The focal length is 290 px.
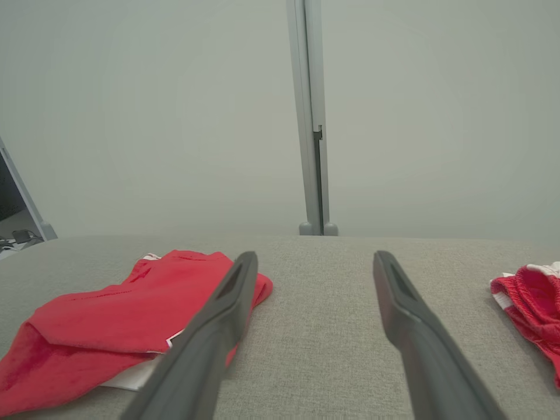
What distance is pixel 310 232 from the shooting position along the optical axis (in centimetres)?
84.3

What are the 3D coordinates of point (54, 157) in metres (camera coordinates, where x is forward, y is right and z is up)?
(0.991, -0.720, 0.167)

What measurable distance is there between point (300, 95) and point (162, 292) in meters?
0.566

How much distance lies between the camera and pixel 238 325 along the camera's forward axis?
0.270 feet

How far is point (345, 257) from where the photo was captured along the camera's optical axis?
1.357 feet

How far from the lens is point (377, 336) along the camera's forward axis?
0.872 ft

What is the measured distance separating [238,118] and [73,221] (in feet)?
2.476

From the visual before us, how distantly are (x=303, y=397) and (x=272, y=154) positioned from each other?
2.110 ft

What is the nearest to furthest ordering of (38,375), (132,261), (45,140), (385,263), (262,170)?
(385,263) → (38,375) → (132,261) → (262,170) → (45,140)

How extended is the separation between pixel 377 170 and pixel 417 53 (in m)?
0.262

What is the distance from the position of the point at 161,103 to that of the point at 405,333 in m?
0.882

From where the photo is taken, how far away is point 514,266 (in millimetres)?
346

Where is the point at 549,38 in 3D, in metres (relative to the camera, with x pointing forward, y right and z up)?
(0.522, 0.531, 0.344)

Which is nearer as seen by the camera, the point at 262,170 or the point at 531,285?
the point at 531,285

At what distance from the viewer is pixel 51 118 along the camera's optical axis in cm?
93.6

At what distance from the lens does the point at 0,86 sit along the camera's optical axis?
0.939m

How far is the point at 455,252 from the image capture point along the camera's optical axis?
395 mm

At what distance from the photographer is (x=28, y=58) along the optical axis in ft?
2.871

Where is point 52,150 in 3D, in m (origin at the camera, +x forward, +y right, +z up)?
(0.981, -0.718, 0.187)

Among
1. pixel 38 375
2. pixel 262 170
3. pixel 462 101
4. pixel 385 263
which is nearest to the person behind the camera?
pixel 385 263

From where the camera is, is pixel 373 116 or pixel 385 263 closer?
pixel 385 263

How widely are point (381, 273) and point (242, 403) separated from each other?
0.200m

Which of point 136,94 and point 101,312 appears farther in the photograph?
point 136,94
